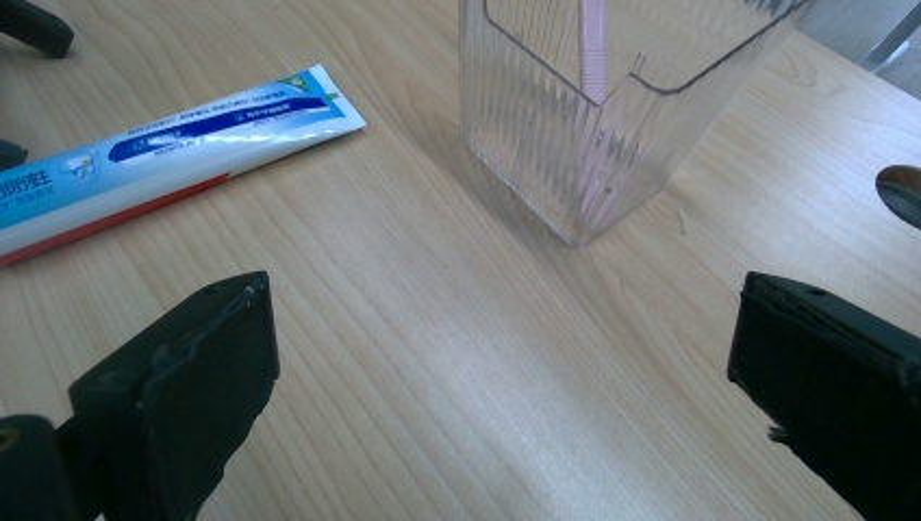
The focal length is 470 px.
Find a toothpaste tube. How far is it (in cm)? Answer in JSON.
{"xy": [81, 189], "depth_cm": 21.3}
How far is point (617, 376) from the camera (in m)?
0.211
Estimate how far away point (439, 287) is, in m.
0.228
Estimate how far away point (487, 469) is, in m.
0.189
